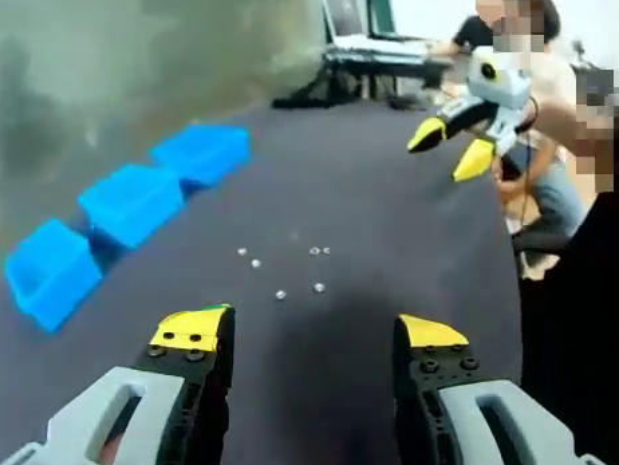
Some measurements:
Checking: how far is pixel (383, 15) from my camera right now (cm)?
About 110.3 cm from the camera.
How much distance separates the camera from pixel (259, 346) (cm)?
Roughly 21.0 cm.
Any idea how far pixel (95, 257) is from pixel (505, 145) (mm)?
roughly 521 mm
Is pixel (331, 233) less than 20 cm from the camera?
No
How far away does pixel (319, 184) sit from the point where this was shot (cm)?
I'd estimate 38.8 cm.
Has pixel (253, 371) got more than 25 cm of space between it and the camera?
No
